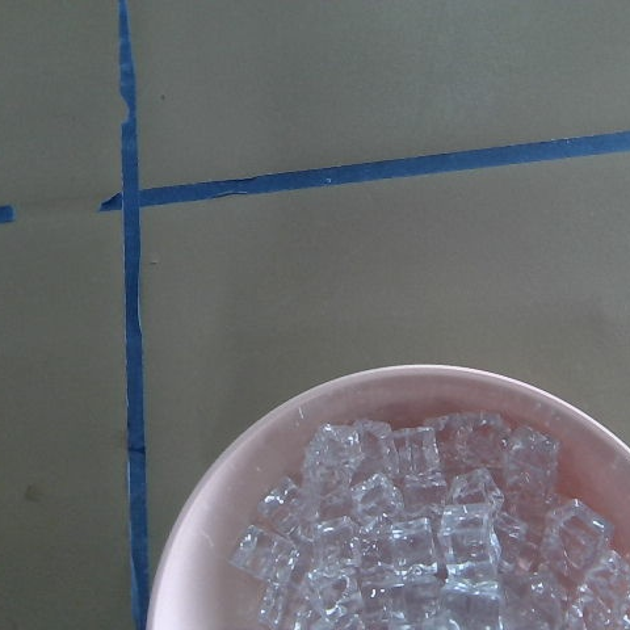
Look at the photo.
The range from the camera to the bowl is twenty-five centimetres.
